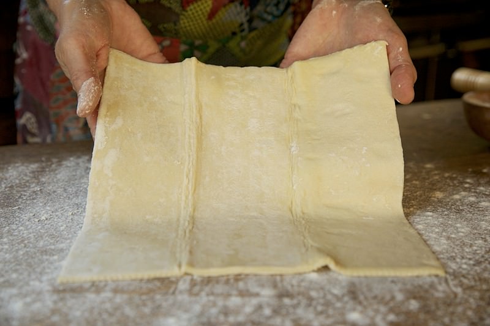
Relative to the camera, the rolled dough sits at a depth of 63.7 centimetres.
